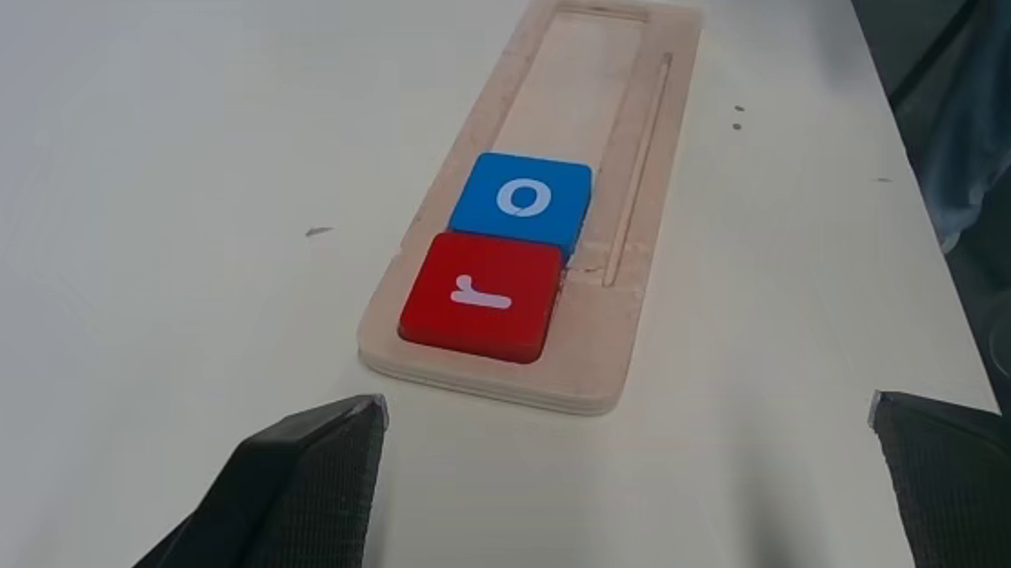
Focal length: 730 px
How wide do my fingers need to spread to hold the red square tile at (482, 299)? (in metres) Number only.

0.032

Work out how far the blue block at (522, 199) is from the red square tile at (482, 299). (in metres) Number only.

0.035

